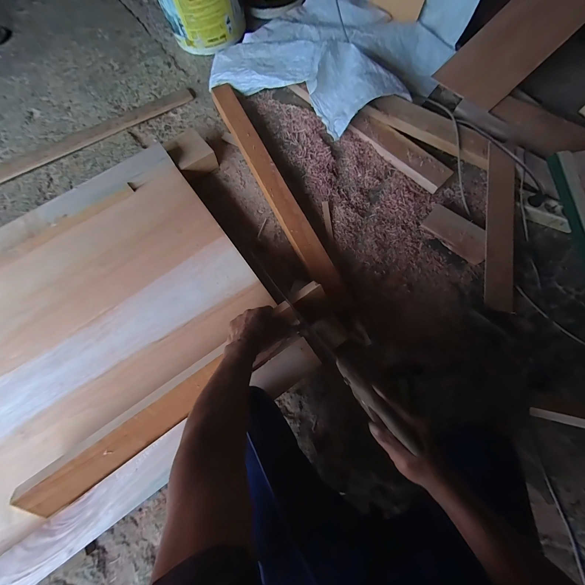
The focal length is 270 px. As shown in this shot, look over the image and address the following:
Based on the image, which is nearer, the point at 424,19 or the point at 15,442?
the point at 15,442

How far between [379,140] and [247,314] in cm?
67.0

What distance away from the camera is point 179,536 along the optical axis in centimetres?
21.1

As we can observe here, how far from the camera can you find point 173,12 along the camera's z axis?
86.3 centimetres

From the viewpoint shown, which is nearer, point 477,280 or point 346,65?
point 477,280

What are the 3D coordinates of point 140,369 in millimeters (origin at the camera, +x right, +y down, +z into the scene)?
(-342, 175, 608)

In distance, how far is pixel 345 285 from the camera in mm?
673

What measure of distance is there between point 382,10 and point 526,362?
1259 millimetres

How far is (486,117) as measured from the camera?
79.7 cm

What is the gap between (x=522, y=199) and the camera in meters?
0.71

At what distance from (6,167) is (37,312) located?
57.1 cm

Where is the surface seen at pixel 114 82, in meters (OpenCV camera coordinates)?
(-0.621, -0.735, 0.941)

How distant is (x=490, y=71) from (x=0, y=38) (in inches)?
70.58

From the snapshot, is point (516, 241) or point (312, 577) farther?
point (516, 241)

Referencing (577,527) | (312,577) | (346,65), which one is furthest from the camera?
(346,65)

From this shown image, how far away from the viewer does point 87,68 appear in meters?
0.96

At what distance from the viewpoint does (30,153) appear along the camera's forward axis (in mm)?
872

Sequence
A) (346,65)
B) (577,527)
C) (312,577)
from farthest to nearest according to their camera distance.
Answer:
(346,65) → (577,527) → (312,577)

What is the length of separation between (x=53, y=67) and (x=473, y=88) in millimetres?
1516

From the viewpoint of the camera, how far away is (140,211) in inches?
28.00

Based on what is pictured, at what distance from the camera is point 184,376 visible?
1.714ft

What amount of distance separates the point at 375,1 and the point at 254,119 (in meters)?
0.71

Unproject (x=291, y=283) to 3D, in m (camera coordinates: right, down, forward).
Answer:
(-0.001, -0.022, 0.682)
